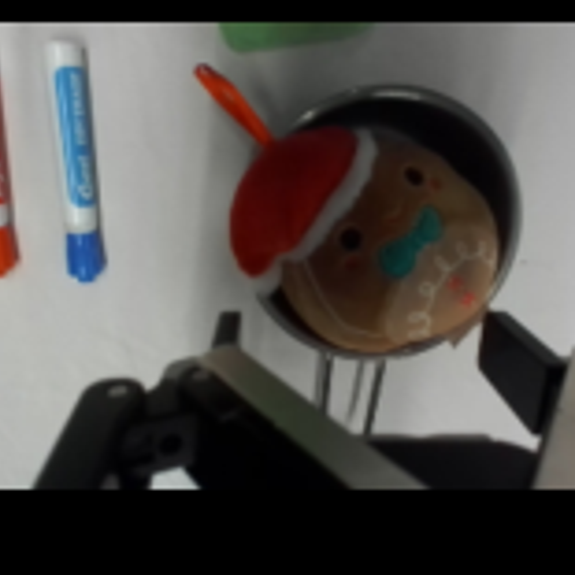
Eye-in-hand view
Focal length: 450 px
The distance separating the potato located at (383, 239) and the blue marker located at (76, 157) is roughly 15.8 cm.
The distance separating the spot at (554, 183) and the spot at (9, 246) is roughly 30.5 cm.
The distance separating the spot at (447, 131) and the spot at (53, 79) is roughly 18.5 cm.
